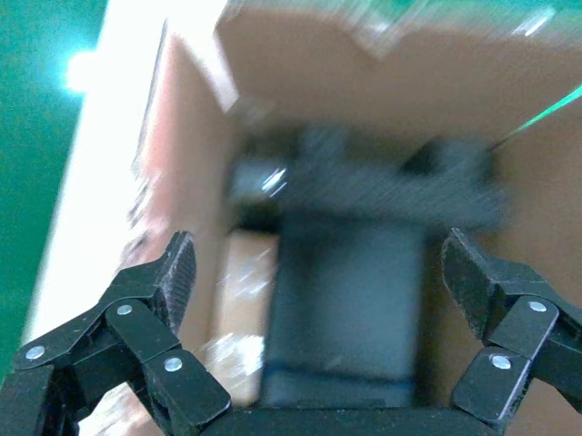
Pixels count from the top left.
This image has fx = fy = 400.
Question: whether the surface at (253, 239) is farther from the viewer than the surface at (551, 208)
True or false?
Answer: True.

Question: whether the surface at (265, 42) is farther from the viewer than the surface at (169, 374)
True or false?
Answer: True.

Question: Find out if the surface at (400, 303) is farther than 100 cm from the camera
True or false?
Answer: False.

